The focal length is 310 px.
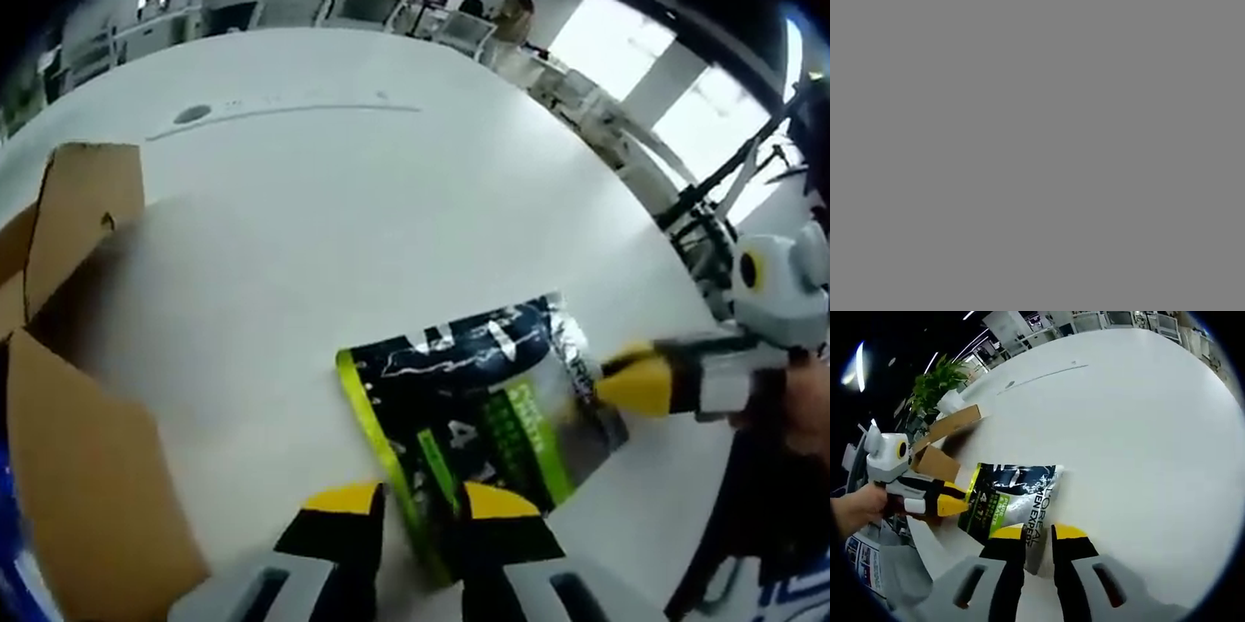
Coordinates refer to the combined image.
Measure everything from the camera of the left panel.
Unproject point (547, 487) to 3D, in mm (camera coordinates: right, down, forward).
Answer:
(71, 93, 136)

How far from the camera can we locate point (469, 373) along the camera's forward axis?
155 millimetres

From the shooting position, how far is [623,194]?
0.458 metres

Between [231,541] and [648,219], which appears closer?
[231,541]

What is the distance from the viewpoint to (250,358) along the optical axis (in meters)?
0.128

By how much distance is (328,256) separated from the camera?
0.170 m

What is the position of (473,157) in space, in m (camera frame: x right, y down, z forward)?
(0.058, -0.158, 0.289)

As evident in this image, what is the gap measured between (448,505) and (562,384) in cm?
10.1

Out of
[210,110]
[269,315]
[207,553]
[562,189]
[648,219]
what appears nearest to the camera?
[207,553]

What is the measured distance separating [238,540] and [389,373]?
0.104 m

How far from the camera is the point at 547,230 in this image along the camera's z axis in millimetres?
264

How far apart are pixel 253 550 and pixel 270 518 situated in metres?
0.018

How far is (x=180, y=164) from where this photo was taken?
170 millimetres

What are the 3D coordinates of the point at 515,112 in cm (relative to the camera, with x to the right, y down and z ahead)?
(17.3, -36.0, 45.5)

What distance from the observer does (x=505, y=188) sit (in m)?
0.276

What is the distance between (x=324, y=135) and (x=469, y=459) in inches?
10.46

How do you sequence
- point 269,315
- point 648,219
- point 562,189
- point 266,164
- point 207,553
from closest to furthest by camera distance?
point 207,553, point 269,315, point 266,164, point 562,189, point 648,219

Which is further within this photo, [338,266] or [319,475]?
[338,266]

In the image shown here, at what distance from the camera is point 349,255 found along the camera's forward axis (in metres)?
0.175

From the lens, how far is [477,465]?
0.132 m

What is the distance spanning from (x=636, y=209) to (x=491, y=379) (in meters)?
0.517
